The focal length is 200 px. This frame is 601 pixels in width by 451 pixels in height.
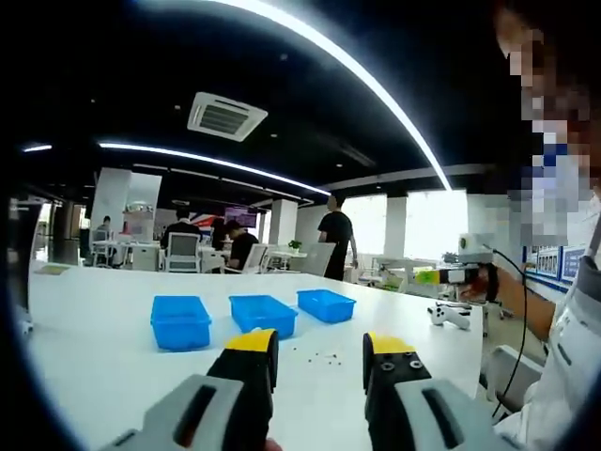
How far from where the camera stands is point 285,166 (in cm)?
379.9

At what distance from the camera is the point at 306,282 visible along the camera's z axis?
1119mm

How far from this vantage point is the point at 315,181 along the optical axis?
456.0 cm

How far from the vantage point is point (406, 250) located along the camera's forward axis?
426.1cm

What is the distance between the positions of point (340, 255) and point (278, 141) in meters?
2.072

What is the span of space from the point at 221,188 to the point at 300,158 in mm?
2729

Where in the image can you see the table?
(102, 366)

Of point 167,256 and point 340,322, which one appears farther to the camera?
point 167,256

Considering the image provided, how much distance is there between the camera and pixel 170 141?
2.389 meters

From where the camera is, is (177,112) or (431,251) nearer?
(177,112)

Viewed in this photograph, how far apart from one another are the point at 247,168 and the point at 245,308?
366.3 centimetres

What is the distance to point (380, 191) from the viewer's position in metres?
4.674

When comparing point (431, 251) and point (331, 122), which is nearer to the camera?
point (331, 122)

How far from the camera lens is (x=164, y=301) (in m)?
0.365

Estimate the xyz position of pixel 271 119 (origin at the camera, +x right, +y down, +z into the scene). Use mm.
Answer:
(-578, -1664, 2289)

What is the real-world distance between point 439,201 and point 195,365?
490.7 cm

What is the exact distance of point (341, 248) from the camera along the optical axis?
2.223 m

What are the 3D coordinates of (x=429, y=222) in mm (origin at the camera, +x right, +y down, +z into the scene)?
(2646, -447, 3977)
